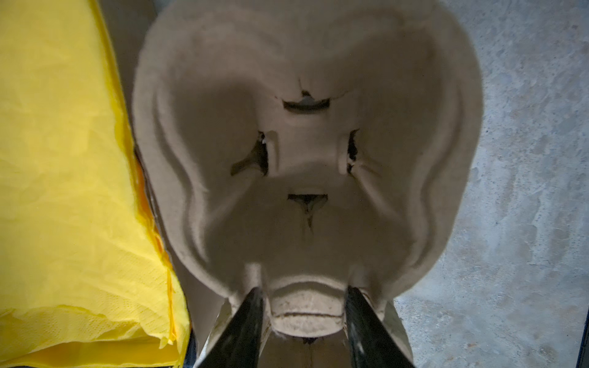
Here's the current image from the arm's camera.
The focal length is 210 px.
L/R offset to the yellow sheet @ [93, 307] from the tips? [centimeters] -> That's 14.1 centimeters to the left.
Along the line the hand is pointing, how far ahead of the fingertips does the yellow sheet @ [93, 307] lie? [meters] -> 0.026 meters along the approach axis.
